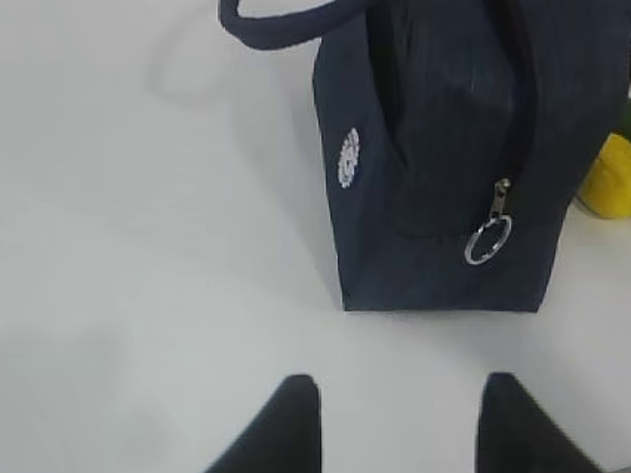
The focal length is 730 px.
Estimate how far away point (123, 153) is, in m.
0.472
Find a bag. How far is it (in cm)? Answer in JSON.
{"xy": [477, 28], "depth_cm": 31.4}
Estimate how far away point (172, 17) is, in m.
0.566
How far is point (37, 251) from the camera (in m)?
0.416
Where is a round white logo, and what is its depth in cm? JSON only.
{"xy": [348, 162], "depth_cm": 41.1}
